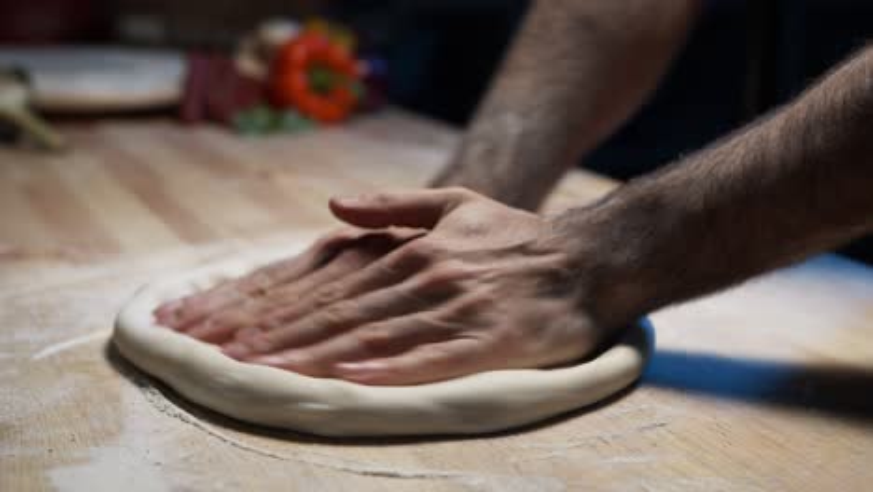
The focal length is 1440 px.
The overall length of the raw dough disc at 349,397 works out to 21.7 centimetres.
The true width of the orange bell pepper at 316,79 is 8.7 centimetres.
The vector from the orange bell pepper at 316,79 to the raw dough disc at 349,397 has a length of 76.8 centimetres.
